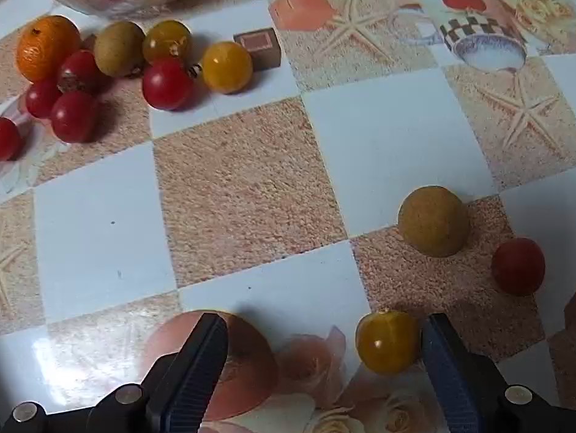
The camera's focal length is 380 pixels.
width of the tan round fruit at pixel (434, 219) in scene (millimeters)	25
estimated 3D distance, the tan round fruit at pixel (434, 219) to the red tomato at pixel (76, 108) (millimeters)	146
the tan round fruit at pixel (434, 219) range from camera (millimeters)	118
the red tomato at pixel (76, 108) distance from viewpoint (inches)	5
